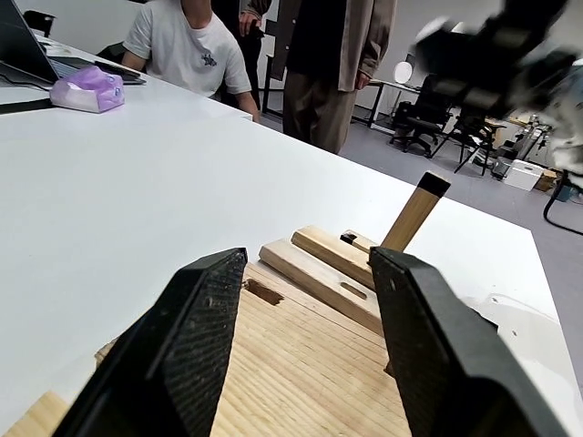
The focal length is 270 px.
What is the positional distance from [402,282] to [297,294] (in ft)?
0.601

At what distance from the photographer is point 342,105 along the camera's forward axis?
1180mm

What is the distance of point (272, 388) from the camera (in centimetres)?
17.2

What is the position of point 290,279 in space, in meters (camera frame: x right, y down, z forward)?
(-0.009, 0.044, 0.279)

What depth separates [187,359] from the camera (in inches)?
2.30

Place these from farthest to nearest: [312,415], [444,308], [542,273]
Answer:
[542,273]
[312,415]
[444,308]

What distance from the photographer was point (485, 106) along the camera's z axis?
0.659ft

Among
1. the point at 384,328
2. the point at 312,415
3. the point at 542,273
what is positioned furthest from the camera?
the point at 542,273

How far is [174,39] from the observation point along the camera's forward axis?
1040mm

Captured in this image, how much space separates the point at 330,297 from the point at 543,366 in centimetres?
23.2

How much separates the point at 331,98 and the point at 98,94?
34.26 inches

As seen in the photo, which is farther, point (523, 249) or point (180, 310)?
point (523, 249)

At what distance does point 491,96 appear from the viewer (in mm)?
197

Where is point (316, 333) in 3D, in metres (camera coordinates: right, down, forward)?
(0.014, 0.077, 0.215)

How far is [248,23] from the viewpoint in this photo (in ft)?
3.759

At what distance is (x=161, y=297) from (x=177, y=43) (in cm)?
130.1

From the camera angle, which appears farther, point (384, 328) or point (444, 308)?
point (384, 328)

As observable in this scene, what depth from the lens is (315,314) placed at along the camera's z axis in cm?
23.3

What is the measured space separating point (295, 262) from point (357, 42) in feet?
3.611

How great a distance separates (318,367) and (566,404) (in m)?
0.245

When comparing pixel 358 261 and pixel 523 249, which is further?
pixel 523 249

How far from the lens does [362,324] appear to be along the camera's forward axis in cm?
24.9

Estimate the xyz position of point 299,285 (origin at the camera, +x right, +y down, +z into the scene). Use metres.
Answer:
(0.001, 0.050, 0.276)
